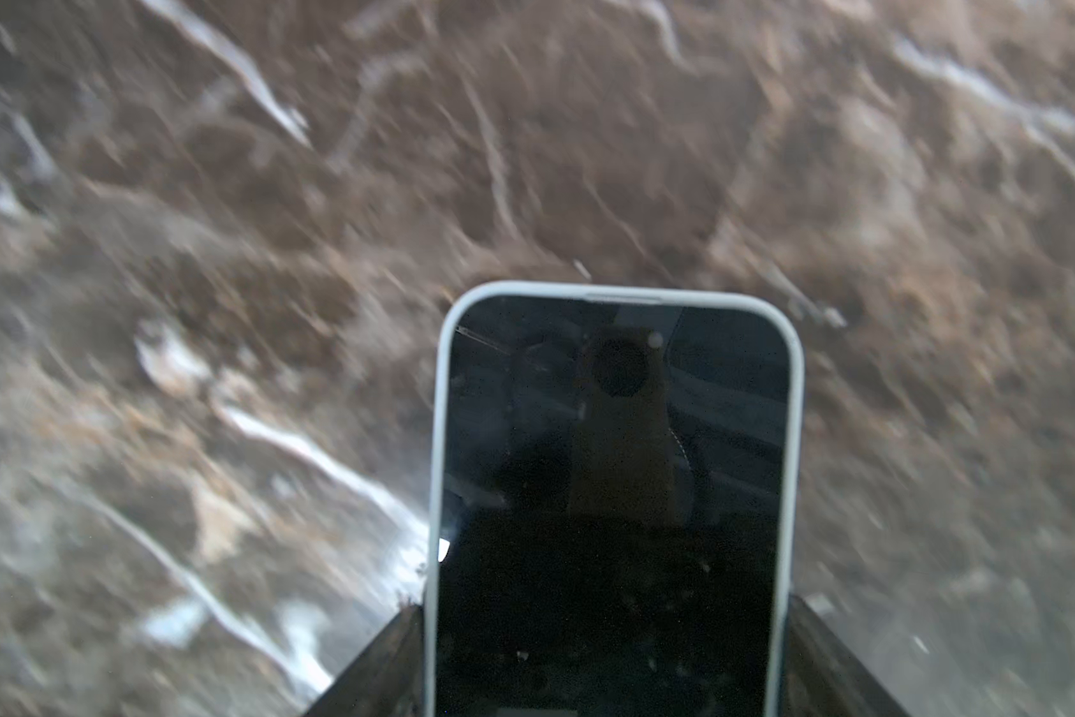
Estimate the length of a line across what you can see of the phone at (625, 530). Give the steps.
Real size: about 7.5 cm
Edges: (430, 520), (790, 539)
Apparent size = sqrt((790 - 430)^2 + (539 - 520)^2) = 361 px
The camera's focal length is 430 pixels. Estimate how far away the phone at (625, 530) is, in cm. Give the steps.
Distance from the camera = focal length * real size / apparent size = 430 * 7.5 / 361 = 8.9 cm
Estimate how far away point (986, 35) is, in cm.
9.7
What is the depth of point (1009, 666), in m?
0.101
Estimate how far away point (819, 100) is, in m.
0.097
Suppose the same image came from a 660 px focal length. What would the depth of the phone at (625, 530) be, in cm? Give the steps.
Distance from the camera = focal length * real size / apparent size = 660 * 7.5 / 361 = 13.7 cm
